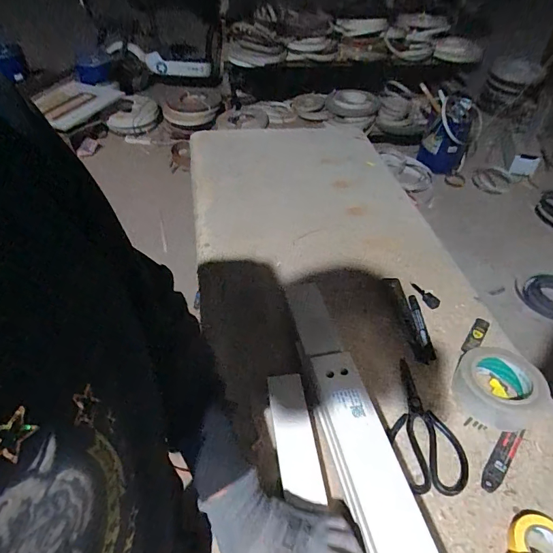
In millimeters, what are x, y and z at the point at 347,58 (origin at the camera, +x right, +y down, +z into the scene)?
(399, -1220, 2223)

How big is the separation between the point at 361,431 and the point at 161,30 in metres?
2.332

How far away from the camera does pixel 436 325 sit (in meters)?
0.682

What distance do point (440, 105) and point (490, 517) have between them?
95.13 inches

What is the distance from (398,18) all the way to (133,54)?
1.553 metres

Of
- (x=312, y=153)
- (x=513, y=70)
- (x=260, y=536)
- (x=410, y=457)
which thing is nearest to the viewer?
(x=260, y=536)

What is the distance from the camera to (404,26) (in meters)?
1.954

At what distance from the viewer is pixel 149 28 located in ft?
7.274

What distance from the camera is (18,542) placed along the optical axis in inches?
8.55

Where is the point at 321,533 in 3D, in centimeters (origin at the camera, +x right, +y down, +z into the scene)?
(4.5, 25.9, 40.0)

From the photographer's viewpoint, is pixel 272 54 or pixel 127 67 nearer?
pixel 272 54

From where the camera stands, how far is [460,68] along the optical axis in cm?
210.3

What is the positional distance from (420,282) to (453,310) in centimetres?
7.5

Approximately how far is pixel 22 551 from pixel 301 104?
2438 mm

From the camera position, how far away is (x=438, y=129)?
2.444m

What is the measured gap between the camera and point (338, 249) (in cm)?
83.8

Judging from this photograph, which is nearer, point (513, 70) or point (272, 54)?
point (272, 54)

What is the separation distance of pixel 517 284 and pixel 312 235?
1.539 m

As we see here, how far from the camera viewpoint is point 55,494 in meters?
0.234

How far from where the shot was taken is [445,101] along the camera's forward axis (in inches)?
90.81

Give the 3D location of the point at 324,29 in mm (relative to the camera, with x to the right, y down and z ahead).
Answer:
(258, -1329, 2135)

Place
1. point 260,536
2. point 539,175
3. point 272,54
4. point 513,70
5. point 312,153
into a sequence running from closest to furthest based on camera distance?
point 260,536 < point 312,153 < point 272,54 < point 513,70 < point 539,175

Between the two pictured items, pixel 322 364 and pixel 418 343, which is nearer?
pixel 322 364
